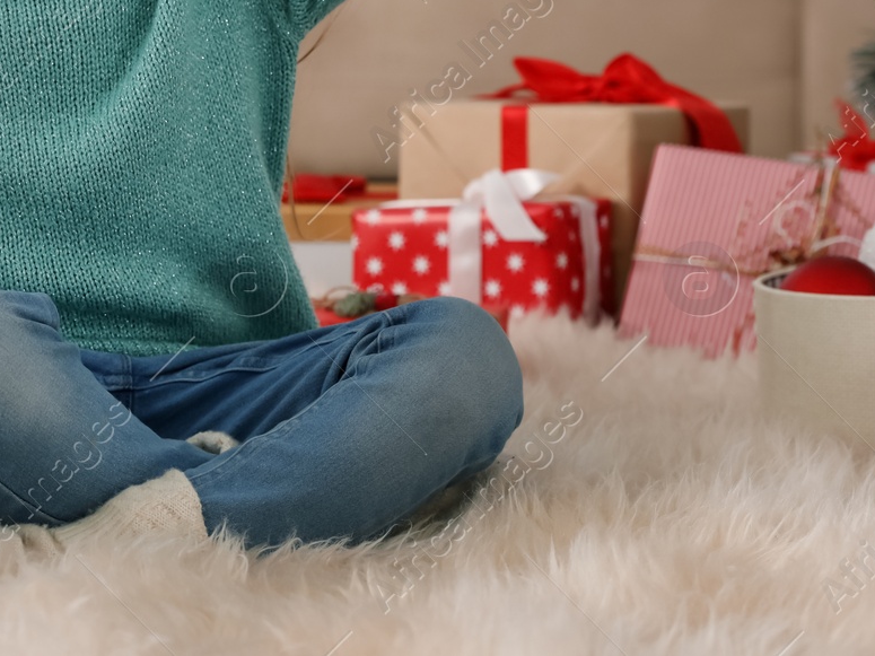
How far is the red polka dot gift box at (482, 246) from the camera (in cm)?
274.9
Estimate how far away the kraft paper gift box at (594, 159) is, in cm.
285.2
